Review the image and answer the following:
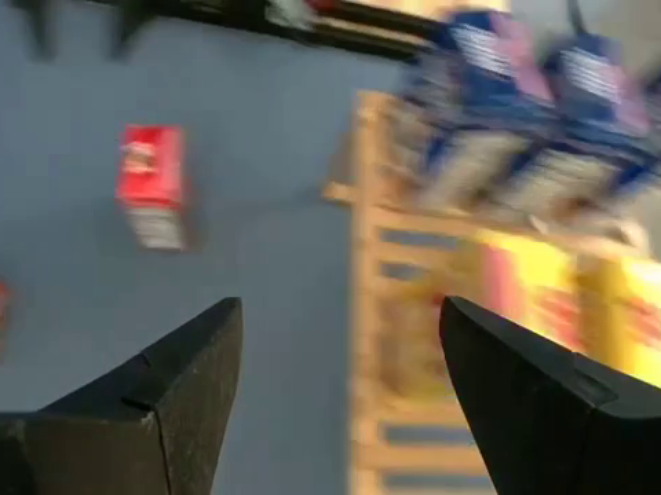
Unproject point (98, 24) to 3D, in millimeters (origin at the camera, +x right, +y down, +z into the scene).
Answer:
(-286, -275, 534)

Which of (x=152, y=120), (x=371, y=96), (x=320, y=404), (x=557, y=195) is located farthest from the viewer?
(x=152, y=120)

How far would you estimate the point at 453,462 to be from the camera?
0.294 m

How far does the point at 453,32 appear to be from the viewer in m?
0.251

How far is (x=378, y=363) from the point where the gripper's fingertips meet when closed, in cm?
20.2

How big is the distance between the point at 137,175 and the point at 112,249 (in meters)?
0.130

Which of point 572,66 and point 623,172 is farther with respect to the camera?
point 623,172

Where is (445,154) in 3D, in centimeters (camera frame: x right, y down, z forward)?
(6.9, -5.6, 27.6)

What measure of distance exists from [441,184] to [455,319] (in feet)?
0.731

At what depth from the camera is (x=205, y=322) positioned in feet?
0.293

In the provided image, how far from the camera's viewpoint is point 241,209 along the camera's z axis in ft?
1.629

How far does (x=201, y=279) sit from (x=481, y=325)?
0.406 m

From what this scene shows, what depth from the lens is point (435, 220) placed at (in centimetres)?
34.8

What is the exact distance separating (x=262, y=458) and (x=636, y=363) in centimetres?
32.8

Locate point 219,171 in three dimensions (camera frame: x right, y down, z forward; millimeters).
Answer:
(-126, -87, 506)

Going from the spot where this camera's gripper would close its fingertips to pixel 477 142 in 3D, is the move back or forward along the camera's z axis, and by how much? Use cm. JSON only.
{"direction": "forward", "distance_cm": 15.4}

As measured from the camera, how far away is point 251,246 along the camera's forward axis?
1.588 feet

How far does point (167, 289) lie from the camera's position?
448mm

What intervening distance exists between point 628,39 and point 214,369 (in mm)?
957

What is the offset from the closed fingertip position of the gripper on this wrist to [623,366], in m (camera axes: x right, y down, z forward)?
(0.123, 0.034, 0.093)

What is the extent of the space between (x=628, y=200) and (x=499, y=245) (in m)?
0.178

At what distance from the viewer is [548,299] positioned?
0.213m

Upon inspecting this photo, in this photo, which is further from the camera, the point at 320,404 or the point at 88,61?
the point at 88,61

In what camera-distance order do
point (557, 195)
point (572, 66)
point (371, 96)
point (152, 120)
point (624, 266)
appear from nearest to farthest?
1. point (624, 266)
2. point (572, 66)
3. point (557, 195)
4. point (371, 96)
5. point (152, 120)

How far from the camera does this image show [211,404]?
0.082 metres

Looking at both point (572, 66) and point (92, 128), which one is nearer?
point (572, 66)

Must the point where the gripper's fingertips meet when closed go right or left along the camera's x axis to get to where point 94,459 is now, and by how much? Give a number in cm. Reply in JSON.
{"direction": "left", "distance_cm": 3.0}
